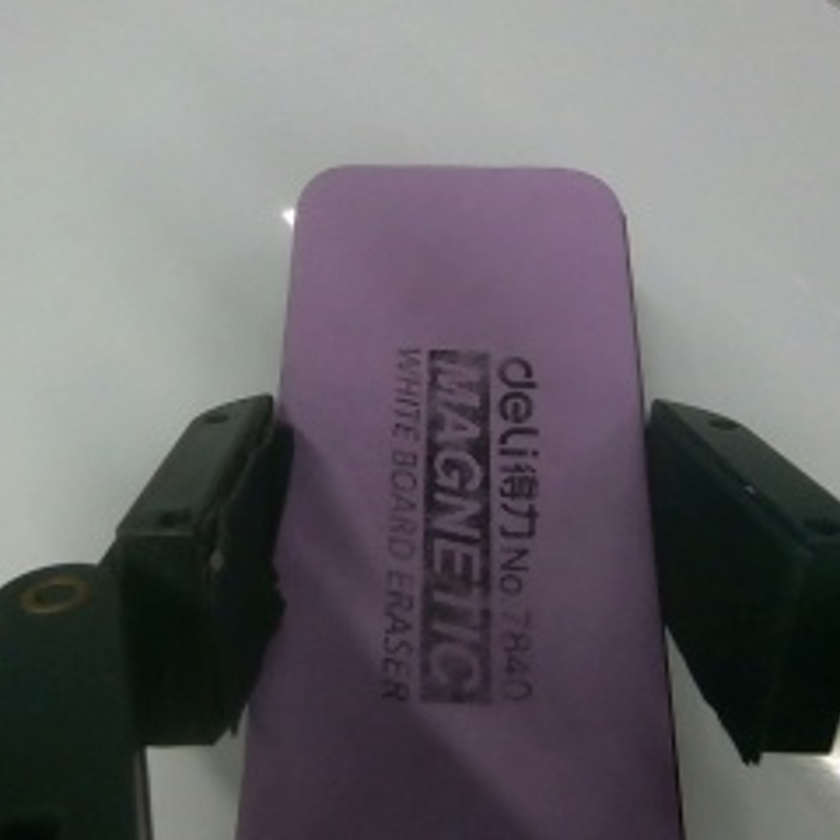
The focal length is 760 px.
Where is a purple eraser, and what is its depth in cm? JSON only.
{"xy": [460, 719], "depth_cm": 7.8}
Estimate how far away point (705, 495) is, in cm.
7.7
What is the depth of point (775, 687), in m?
0.068
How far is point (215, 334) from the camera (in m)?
0.139
